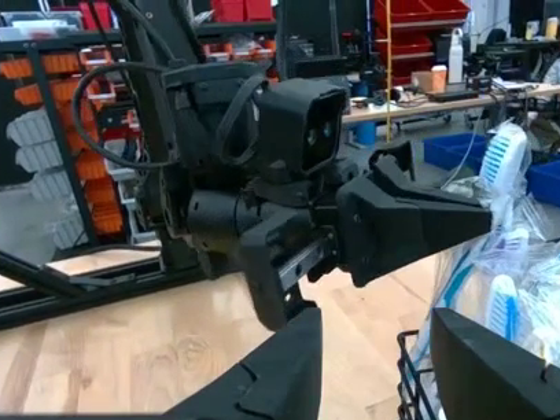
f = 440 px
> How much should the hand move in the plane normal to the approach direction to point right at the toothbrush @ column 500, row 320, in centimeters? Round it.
6 cm to the right, 4 cm down
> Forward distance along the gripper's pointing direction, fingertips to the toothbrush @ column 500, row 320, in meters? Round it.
0.06 m
